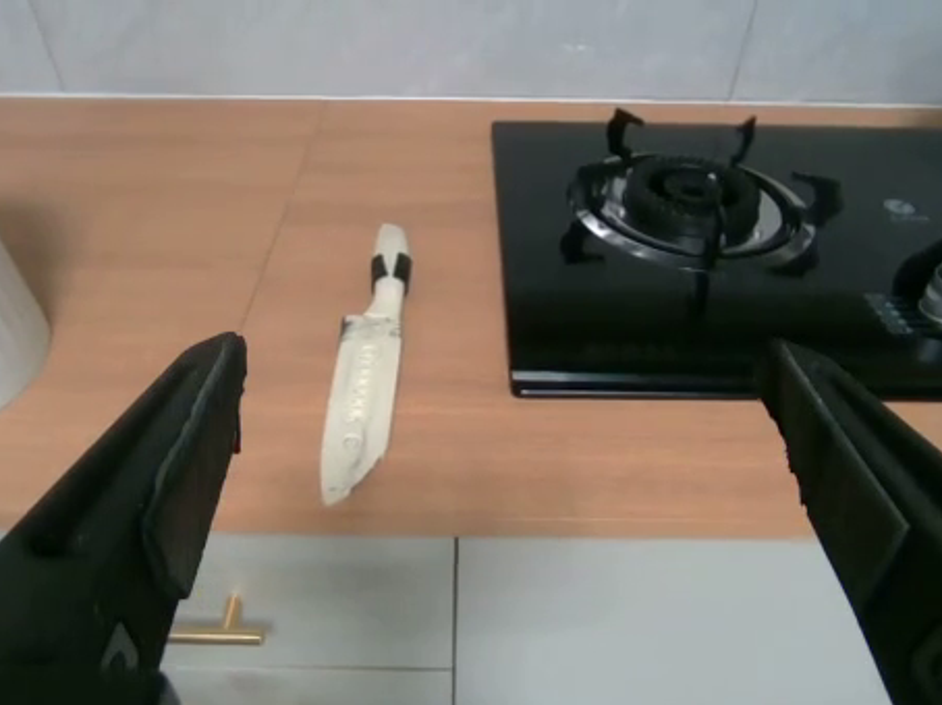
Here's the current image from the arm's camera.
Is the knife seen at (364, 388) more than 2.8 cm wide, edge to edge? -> yep
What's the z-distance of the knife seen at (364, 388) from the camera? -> approximately 41.0 cm
